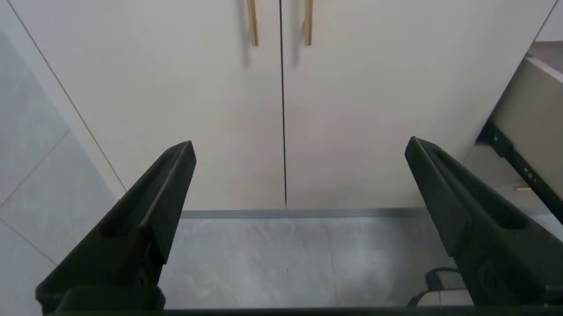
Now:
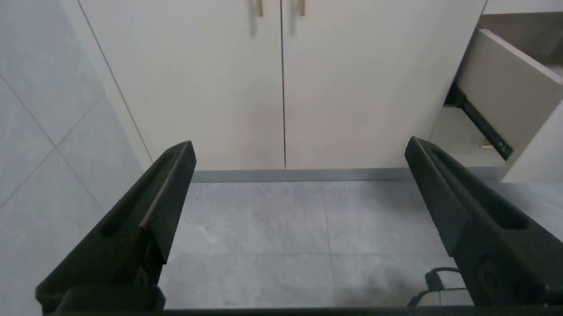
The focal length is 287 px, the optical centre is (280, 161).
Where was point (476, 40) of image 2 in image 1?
[522, 71]
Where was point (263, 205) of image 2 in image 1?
[261, 248]
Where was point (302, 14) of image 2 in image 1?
[308, 44]
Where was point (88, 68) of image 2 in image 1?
[44, 105]
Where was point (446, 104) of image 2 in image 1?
[479, 142]
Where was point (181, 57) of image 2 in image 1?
[159, 91]
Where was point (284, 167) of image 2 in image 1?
[285, 207]
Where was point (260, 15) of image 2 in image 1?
[255, 44]
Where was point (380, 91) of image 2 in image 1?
[400, 129]
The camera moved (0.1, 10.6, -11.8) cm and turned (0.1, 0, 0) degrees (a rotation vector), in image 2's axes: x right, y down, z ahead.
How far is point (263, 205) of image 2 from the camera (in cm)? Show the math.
In image 1: (261, 248)
Lens distortion: small
Without the rotation = (261, 248) rotated by (-0.1, 0, 0) degrees = (261, 249)
Shift in y = 249 − 205 = 44 px
Pixels from centre = 249 − 161 = 88 px
Depth = (focal length × move down − pixels from centre × move ahead) / shift = (287 × 10.6 − 88 × (-11.8)) / 44 = (3042.2 − (-1038.4)) / 44 = 4080.6 / 44 = 92.7 cm
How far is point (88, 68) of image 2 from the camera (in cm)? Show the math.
In image 1: (44, 105)
Lens distortion: small
Without the rotation = (44, 105) rotated by (-0.1, 0, 0) degrees = (44, 106)
Shift in x = 44 − 88 = -44 px
Pixels from centre = 44 − 280 = -236 px
Depth = (focal length × move right − pixels from centre × move ahead) / shift = (287 × 0.1 − (-236) × (-11.8)) / (-44) = (28.7 − 2784.8) / (-44) = -2756.1 / (-44) = 62.6 cm
